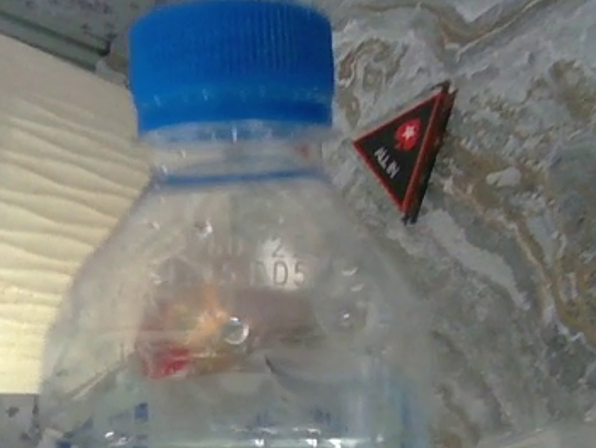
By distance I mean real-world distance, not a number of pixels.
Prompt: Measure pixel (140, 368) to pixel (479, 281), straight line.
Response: around 0.227 metres

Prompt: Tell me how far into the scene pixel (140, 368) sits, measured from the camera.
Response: around 0.087 metres

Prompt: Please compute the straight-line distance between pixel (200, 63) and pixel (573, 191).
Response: around 0.210 metres

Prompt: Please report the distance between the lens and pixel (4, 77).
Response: around 0.364 metres

